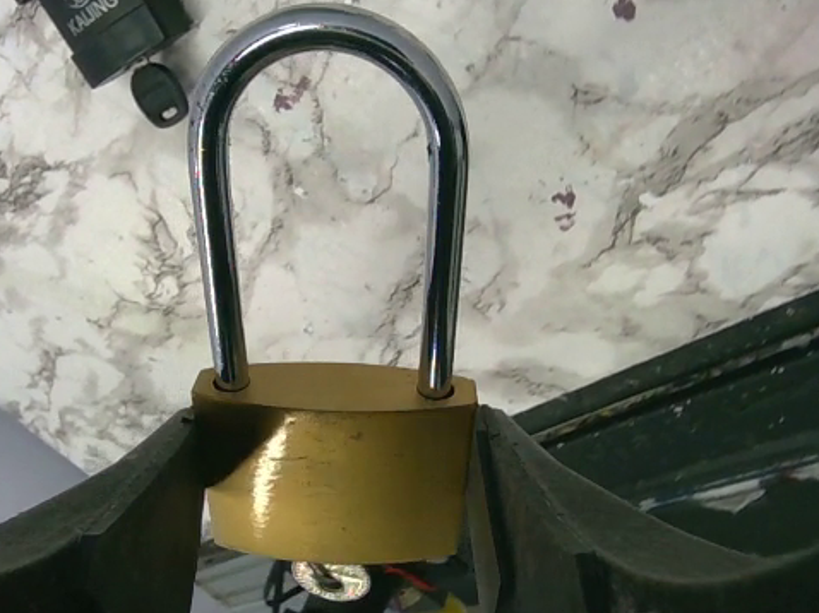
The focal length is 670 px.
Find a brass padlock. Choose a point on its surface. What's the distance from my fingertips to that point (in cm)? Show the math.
Where the fingertips would meet: at (350, 428), depth ≈ 14.9 cm
Brass padlock: at (340, 456), depth ≈ 13.1 cm
Forward = object depth − fingertip depth = 13.1 − 14.9 = -1.8 cm
Right of the fingertips ≈ -0.1 cm
Down from the fingertips ≈ 0.3 cm
Total distance = √(forward² + right² + down²) = √((-1.8)² + (-0.1)² + 0.3²) = 1.8 cm
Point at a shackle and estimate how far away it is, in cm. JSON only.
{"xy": [355, 31], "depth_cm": 9.6}
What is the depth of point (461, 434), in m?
0.135
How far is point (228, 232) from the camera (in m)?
0.117
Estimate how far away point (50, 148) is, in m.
0.389
